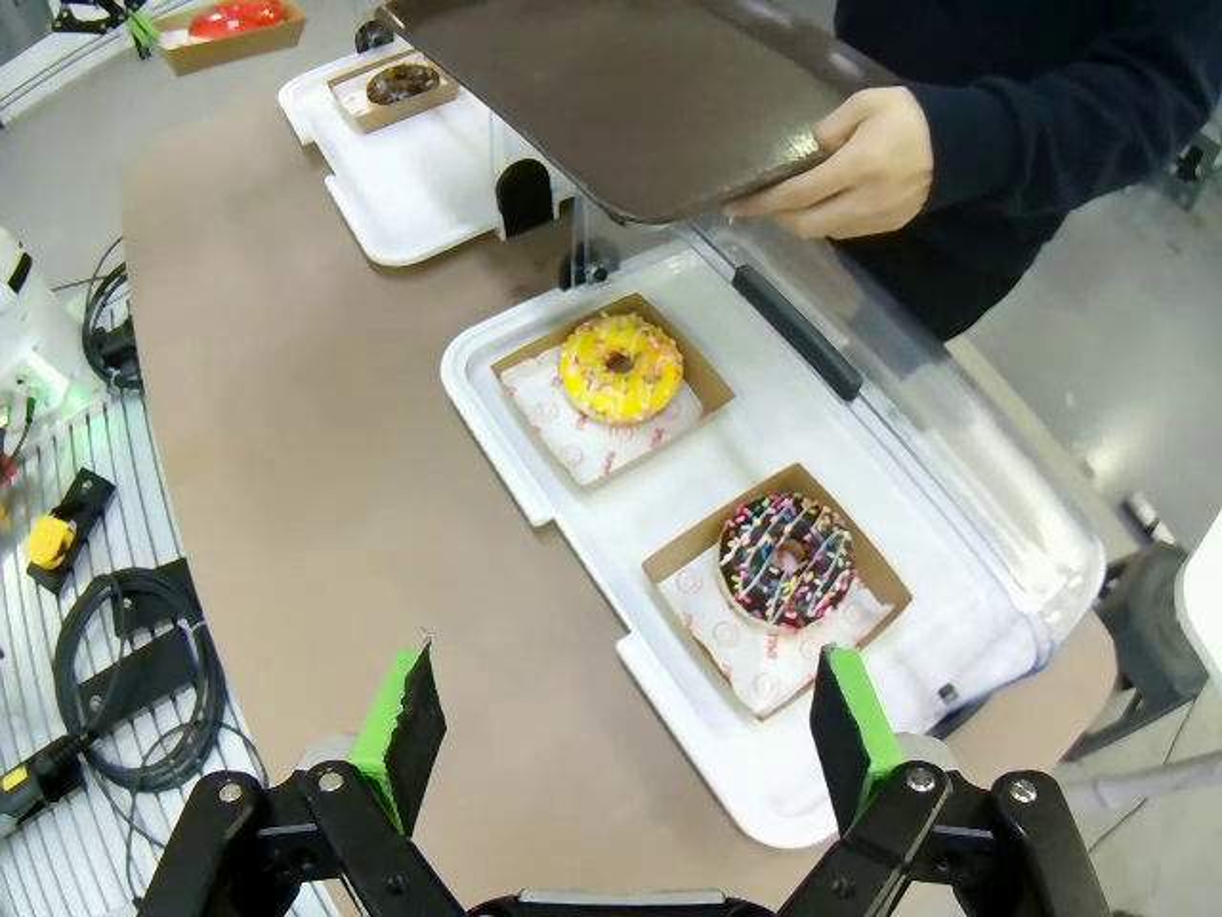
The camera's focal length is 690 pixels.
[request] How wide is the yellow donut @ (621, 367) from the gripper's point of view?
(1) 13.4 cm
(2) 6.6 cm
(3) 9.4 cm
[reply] 3
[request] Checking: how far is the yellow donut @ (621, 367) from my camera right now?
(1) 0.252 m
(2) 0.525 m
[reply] 2
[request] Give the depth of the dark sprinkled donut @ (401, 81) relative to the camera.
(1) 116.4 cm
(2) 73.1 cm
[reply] 2
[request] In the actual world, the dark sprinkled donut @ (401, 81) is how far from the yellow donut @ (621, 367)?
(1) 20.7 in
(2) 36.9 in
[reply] 1
